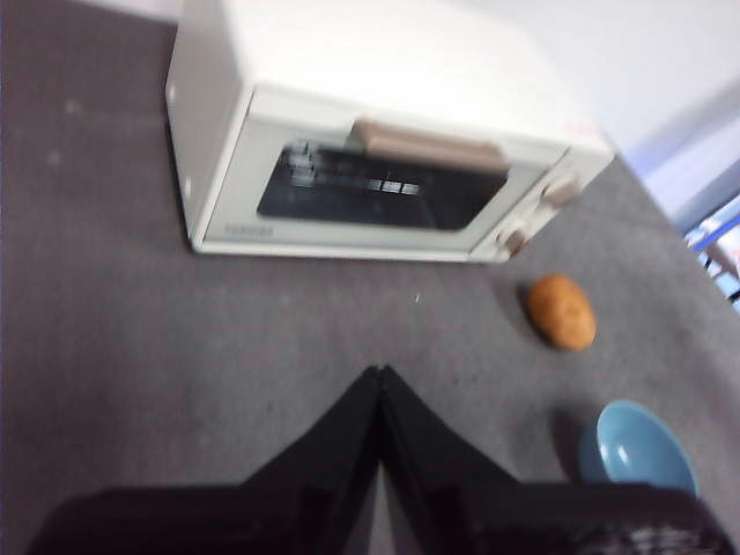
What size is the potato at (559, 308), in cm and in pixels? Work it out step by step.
Real size ≈ 9.0 cm
Edges: (534, 283), (592, 341)
Apparent size = √((592 − 534)² + (341 − 283)²) = 82 px
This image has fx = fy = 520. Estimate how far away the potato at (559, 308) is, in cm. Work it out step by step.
Depth = focal length × real size ÷ apparent size = 520 × 9.0 ÷ 82 = 57.1 cm
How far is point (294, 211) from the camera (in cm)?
43.1
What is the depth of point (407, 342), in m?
0.516
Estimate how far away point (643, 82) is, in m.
1.041
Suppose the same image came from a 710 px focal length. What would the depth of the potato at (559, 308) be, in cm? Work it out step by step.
Depth = focal length × real size ÷ apparent size = 710 × 9.0 ÷ 82 = 77.9 cm
